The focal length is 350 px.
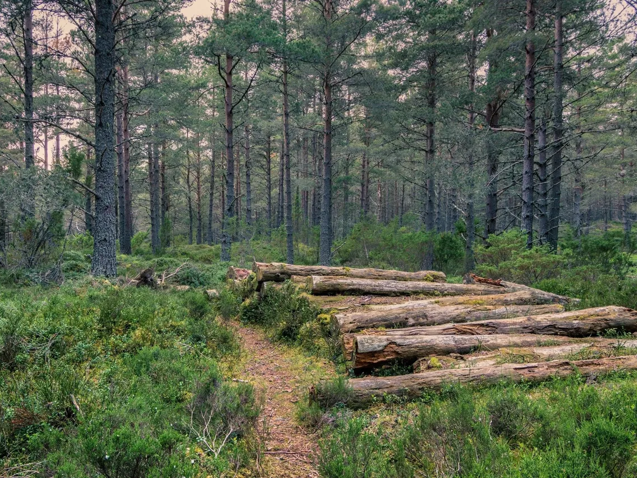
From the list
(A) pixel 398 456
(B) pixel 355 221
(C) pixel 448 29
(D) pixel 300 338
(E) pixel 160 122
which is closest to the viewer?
(A) pixel 398 456

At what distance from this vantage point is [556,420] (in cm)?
296

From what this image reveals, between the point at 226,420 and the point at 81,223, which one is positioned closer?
the point at 226,420

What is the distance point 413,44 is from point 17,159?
30.8 meters

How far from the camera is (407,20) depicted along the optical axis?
1555cm

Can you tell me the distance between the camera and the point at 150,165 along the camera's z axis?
2482 centimetres

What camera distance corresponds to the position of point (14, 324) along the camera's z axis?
423cm

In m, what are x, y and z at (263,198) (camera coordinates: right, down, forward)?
(-6.43, -4.70, 41.48)

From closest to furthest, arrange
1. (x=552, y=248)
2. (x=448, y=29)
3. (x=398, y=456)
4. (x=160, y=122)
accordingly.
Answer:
(x=398, y=456), (x=552, y=248), (x=448, y=29), (x=160, y=122)

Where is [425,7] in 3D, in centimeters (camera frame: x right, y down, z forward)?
(436, -949, 1464)

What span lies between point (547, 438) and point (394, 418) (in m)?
1.33

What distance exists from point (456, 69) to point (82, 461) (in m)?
19.9

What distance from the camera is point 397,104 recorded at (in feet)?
52.0

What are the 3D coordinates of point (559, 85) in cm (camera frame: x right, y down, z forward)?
(866, -553, 1298)

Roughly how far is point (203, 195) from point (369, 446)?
3632cm

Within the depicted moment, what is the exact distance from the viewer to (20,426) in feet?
9.06

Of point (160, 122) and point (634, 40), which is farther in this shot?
point (160, 122)

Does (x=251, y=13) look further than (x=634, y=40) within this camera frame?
Yes

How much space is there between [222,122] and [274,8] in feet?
30.2

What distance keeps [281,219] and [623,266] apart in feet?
77.8

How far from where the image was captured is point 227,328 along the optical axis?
21.9 ft

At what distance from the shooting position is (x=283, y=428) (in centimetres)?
383

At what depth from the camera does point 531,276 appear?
10.2 m
